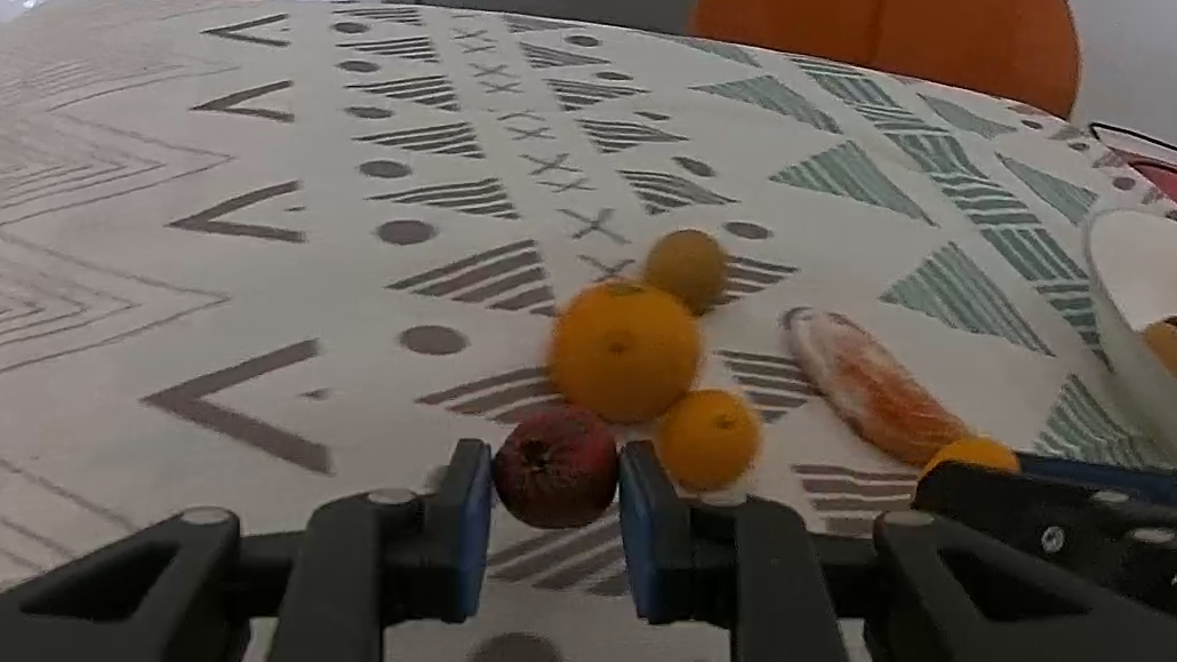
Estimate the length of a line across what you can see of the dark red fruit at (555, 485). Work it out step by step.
Actual size ≈ 2.1 cm
Edge pixels: (555, 407), (555, 528)
Size in pixels = 528 - 407 = 121 px
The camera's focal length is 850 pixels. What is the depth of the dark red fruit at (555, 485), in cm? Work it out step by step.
Distance from the camera = focal length × actual size / size in pixels = 850 × 2.1 / 121 = 14.8 cm
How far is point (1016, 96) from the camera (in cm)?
79.8
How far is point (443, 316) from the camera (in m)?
0.235
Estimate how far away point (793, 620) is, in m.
0.074
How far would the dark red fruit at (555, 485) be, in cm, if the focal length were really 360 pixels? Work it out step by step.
Distance from the camera = focal length × actual size / size in pixels = 360 × 2.1 / 121 = 6.2 cm
